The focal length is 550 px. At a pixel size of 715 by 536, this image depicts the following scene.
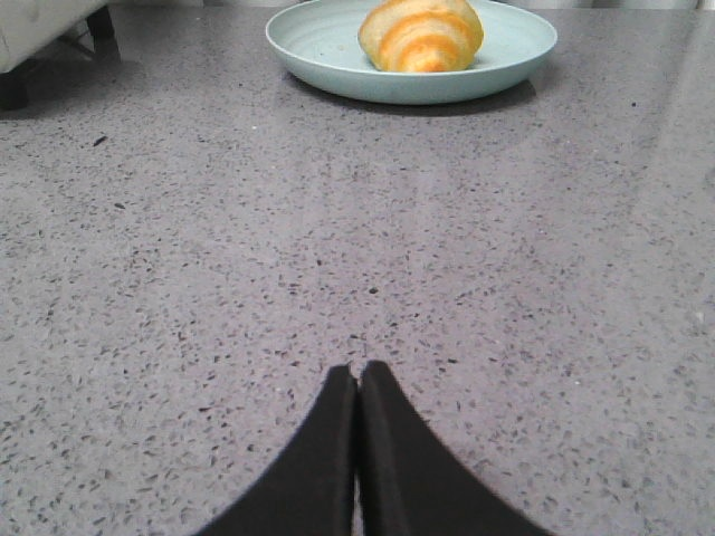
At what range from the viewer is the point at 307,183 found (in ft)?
0.896

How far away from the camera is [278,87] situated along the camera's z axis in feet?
1.232

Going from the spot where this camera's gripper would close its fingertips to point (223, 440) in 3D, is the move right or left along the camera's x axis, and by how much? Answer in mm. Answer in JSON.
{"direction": "left", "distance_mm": 40}

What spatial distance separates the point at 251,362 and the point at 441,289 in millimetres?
76

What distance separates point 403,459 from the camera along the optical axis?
77 millimetres

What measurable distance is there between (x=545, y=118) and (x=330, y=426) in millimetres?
294

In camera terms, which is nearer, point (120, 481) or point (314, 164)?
point (120, 481)

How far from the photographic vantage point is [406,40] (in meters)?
0.350

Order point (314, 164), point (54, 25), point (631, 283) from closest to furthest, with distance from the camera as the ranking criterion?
point (631, 283)
point (314, 164)
point (54, 25)

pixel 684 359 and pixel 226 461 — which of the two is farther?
pixel 684 359

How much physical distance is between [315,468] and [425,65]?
30.3 cm

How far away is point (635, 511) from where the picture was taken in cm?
14.2

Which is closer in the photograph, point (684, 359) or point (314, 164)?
point (684, 359)

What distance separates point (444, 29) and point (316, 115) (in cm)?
10.0

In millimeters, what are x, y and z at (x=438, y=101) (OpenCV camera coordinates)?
(47, -95, 333)

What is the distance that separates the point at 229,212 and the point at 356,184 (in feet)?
0.210

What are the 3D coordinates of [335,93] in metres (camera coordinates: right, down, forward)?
(-0.017, -0.103, 0.347)

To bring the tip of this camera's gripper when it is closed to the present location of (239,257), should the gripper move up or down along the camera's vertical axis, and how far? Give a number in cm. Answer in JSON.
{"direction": "up", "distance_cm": 3.1}

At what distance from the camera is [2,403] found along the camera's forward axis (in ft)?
0.550

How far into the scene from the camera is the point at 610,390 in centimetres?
17.3

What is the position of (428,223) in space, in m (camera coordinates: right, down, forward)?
(0.030, -0.015, 0.246)

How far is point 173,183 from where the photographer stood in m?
0.273

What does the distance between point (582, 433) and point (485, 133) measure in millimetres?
200

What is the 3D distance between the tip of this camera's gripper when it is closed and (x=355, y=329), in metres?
0.076

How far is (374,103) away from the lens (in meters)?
0.354

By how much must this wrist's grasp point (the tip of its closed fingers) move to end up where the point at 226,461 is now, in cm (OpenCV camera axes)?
(-3.8, 2.5, 3.5)

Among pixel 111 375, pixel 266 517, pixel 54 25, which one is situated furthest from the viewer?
pixel 54 25
